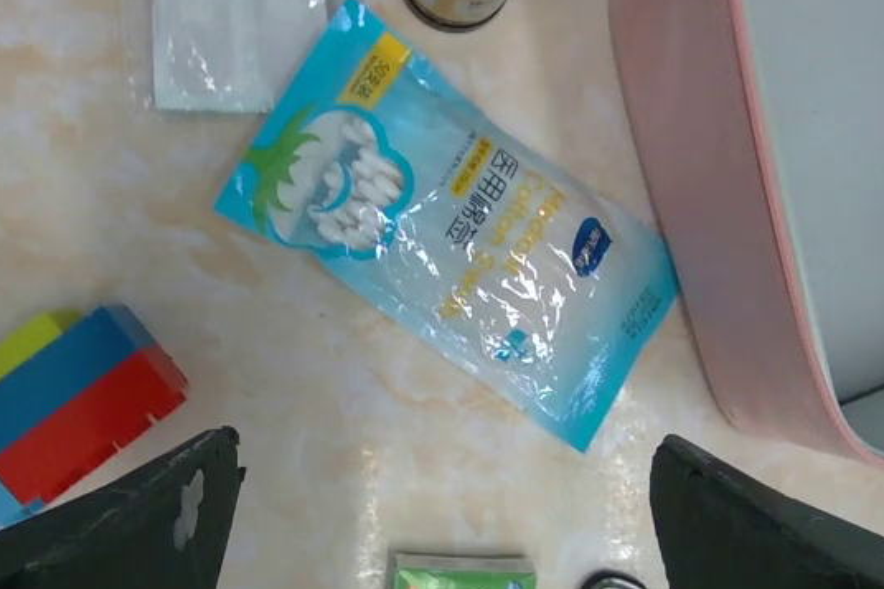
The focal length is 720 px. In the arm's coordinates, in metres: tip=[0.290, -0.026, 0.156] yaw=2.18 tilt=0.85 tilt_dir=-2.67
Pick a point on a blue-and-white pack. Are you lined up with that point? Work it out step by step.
Blue-and-white pack: pixel (383, 180)
Where the gripper would land if lowered straight down: (382, 398)
Error right in the image ~ -0.002 m
Error up in the image ~ 0.083 m
Image right, in the arm's axes = (cos(yaw), sin(yaw)) = (cos(2.18), sin(2.18)) = (-0.572, 0.820)
Image up, in the arm's axes = (-sin(yaw), cos(yaw)) = (-0.820, -0.572)
Move = error right * image right + error up * image up = -0.002 * (-0.572, 0.820) + 0.083 * (-0.820, -0.572) = (-0.067, -0.049) m
Target = tip + move = (0.290, -0.026) + (-0.067, -0.049) = (0.223, -0.075) m
Distance to move = sqrt((-0.067)**2 + (-0.049)**2) = 0.083 m
Lined up (within 0.02 m)? 0.083 >= 0.02, so no
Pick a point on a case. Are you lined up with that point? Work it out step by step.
Case: pixel (874, 106)
Where the gripper would land if lowered straight down: (382, 398)
Error right in the image ~ 0.210 m
Error up in the image ~ 0.124 m
Image right, in the arm's axes = (cos(yaw), sin(yaw)) = (cos(2.18), sin(2.18)) = (-0.572, 0.820)
Image up, in the arm's axes = (-sin(yaw), cos(yaw)) = (-0.820, -0.572)
Move = error right * image right + error up * image up = 0.210 * (-0.572, 0.820) + 0.124 * (-0.820, -0.572) = (-0.222, 0.101) m
Target = tip + move = (0.290, -0.026) + (-0.222, 0.101) = (0.068, 0.075) m
Distance to move = sqrt((-0.222)**2 + 0.101**2) = 0.244 m
Lined up (within 0.02 m)? 0.244 >= 0.02, so no
